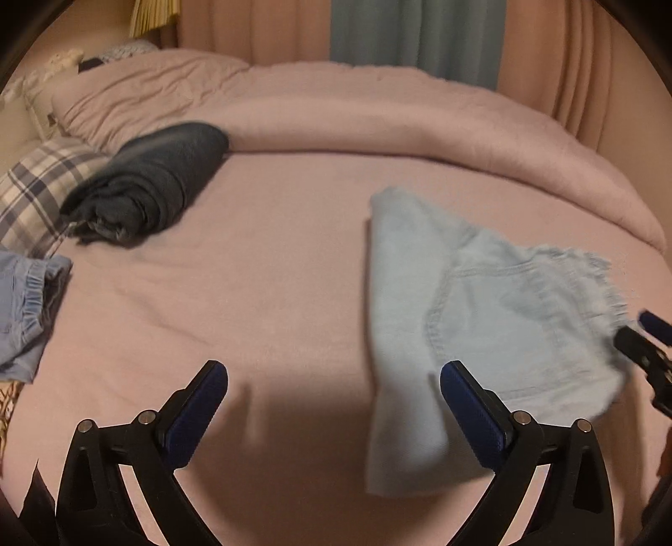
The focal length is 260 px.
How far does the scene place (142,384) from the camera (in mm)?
129

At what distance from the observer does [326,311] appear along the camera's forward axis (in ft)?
0.59

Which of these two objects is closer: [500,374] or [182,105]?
[500,374]

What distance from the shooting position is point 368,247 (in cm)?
22.0

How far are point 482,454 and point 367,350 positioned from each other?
0.10 meters

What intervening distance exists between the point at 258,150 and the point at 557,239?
45.4cm

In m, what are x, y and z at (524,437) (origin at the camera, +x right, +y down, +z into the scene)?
(0.054, 0.043, 0.050)

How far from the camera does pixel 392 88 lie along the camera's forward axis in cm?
51.2

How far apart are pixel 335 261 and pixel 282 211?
86mm

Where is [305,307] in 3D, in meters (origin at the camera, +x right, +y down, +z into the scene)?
(-0.022, 0.015, 0.182)

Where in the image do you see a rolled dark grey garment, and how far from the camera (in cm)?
[147, 185], 19.4 cm

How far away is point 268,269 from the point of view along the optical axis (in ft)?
0.66

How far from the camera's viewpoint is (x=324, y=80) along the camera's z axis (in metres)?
0.56

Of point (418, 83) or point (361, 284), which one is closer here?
point (361, 284)

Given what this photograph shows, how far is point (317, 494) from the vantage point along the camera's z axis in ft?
0.35

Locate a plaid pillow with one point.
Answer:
(38, 189)

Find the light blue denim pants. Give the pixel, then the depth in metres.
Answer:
[483,319], 0.149 metres

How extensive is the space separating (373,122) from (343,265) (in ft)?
0.82

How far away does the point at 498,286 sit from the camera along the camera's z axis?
0.16m

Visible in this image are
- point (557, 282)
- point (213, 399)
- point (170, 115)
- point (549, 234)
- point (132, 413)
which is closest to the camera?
point (213, 399)
